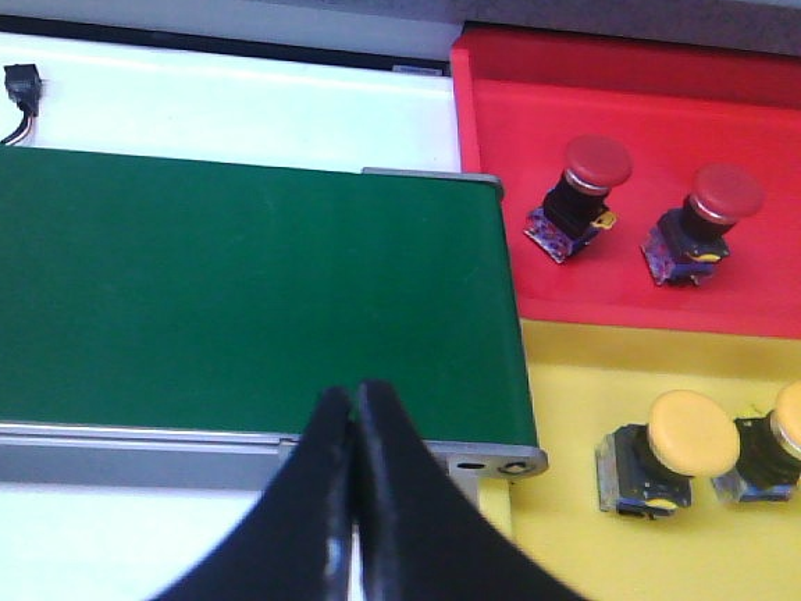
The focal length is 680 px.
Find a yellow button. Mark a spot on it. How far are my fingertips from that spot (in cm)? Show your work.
Where the fingertips would meet: at (369, 439), depth ≈ 11.7 cm
Yellow button: at (694, 437), depth ≈ 28.6 cm
Forward = object depth - fingertip depth = 28.6 - 11.7 = 16.9 cm
Right of the fingertips ≈ 13.9 cm
Down from the fingertips ≈ 4.5 cm
Straight-line distance = √(forward² + right² + down²) = √(16.9² + 13.9² + 4.5²) = 22.3 cm
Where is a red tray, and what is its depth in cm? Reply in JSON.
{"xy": [687, 107], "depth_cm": 53.1}
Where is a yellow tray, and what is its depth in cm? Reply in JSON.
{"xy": [598, 377], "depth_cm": 38.4}
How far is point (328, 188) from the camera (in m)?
0.362
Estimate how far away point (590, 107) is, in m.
0.521
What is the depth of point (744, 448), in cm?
33.0
